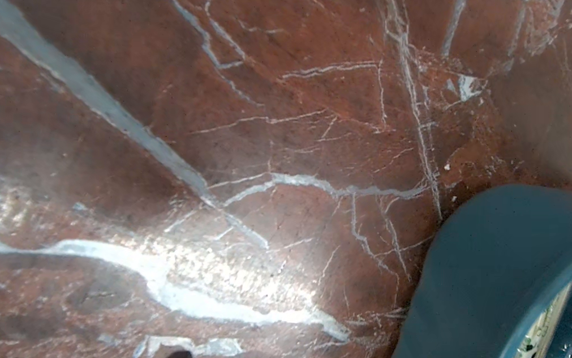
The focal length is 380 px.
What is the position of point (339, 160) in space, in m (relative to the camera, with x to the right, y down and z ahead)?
(0.021, -0.007, 0.142)

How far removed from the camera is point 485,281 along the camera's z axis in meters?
0.118

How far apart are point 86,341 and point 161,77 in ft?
0.287

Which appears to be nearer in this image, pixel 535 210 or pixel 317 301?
pixel 535 210

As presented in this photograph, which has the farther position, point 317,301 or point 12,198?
point 317,301

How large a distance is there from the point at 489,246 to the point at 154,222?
114mm

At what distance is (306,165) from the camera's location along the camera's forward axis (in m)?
0.141

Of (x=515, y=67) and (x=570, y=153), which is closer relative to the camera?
(x=515, y=67)

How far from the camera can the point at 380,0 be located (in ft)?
0.406

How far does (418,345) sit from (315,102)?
9.9cm

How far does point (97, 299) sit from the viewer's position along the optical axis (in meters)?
0.147

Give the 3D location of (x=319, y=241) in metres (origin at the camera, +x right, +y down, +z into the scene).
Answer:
(0.015, 0.023, 0.154)

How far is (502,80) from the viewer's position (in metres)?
0.141

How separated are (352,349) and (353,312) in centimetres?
1.9

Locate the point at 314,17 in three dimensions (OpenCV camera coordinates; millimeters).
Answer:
(10, -49, 123)

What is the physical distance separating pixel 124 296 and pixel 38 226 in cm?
3.3

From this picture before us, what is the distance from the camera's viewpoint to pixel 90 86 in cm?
12.2

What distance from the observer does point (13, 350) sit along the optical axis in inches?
5.83

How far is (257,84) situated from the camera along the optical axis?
128mm

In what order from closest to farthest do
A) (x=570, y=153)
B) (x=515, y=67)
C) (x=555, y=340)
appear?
1. (x=515, y=67)
2. (x=570, y=153)
3. (x=555, y=340)

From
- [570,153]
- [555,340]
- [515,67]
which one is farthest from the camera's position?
[555,340]

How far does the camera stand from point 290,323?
0.165m
